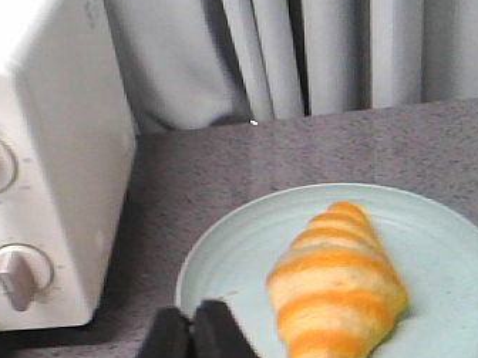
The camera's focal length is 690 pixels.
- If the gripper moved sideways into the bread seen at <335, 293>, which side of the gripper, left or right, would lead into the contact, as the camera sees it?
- right
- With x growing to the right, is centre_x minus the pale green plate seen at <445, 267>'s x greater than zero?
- no
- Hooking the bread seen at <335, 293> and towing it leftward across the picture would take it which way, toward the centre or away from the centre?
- toward the centre
